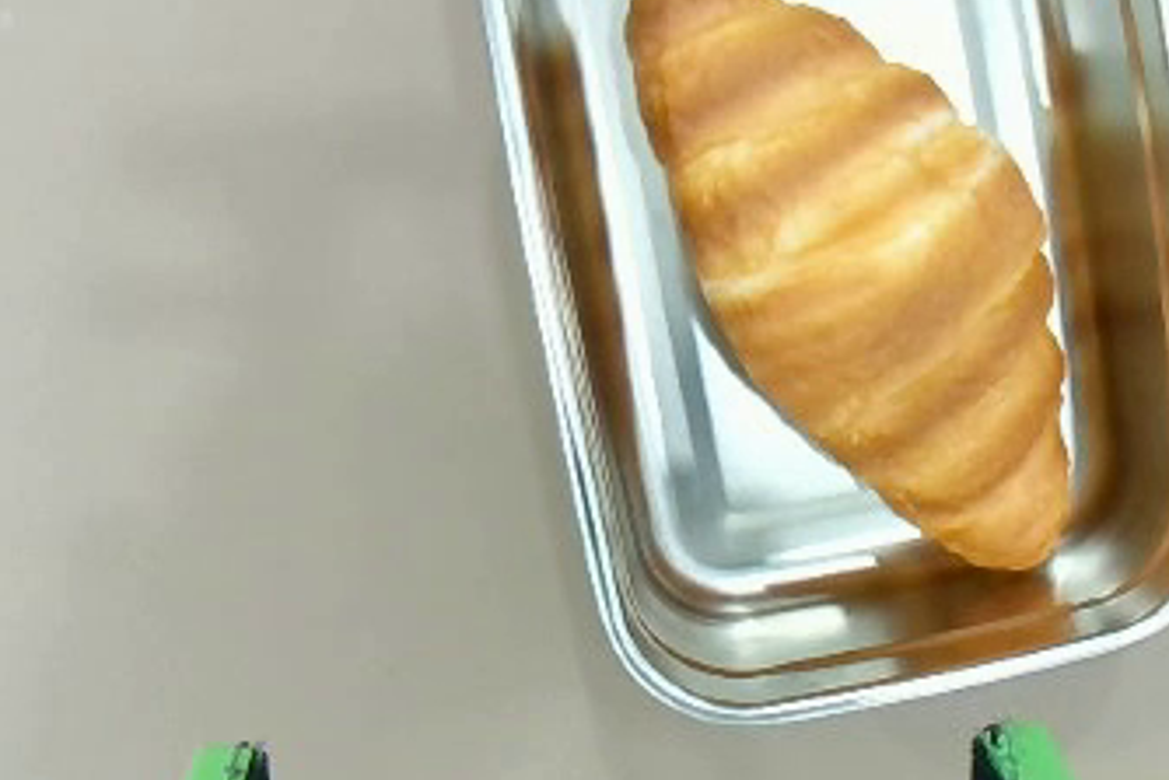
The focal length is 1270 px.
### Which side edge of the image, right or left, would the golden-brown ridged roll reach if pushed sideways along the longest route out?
Left

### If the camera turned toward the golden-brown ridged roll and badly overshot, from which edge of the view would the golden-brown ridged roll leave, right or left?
Left

